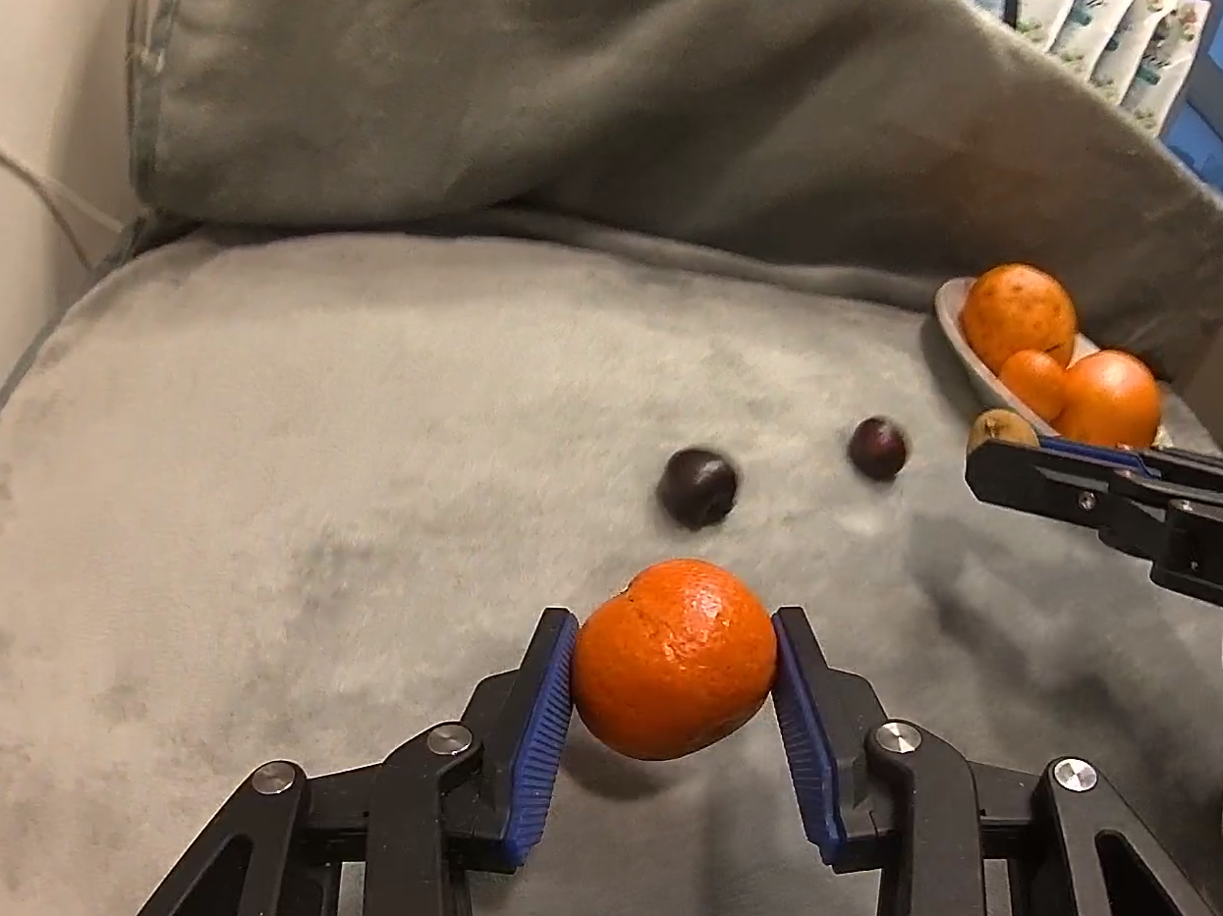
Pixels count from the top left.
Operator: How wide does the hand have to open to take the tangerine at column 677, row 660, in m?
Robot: 0.039
